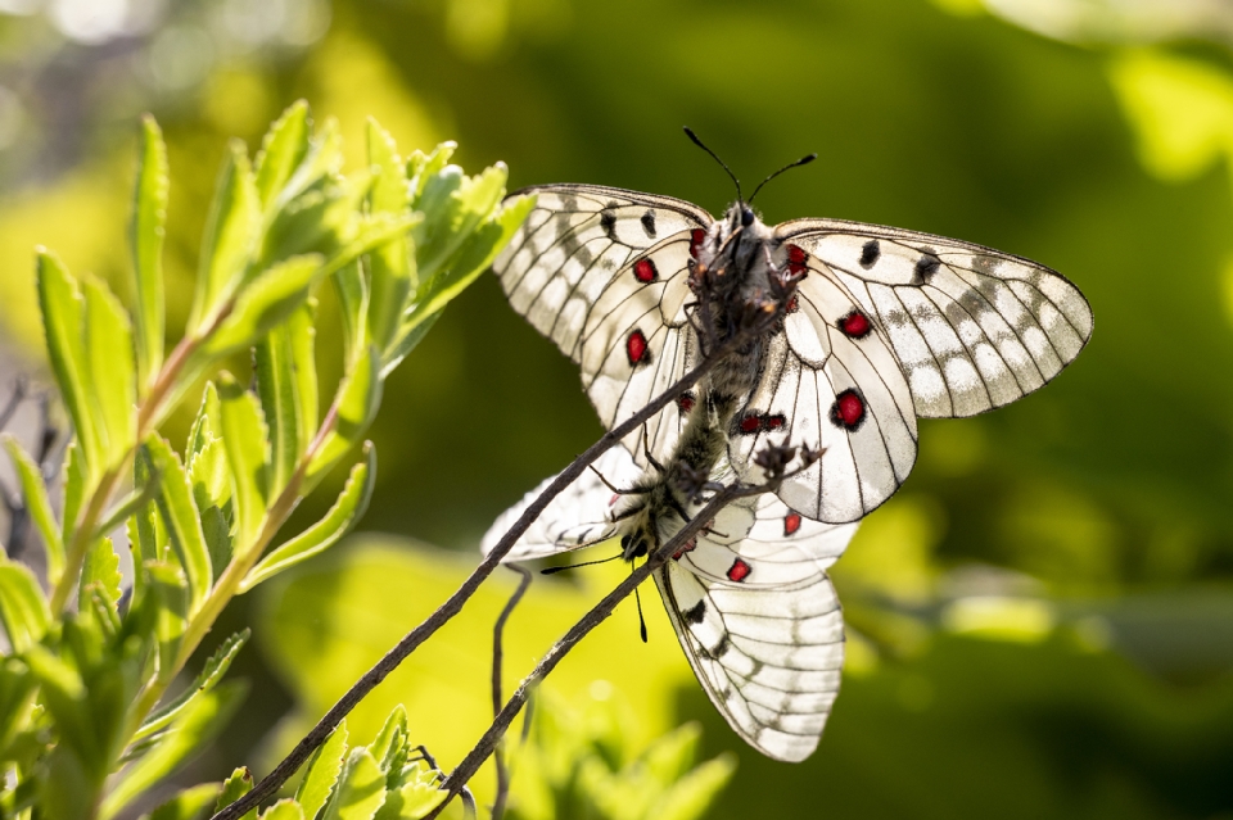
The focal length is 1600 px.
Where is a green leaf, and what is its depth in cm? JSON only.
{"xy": [149, 250], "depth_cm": 18.1}
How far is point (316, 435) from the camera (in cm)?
19.5
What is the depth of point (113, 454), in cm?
18.1
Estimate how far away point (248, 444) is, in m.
0.186
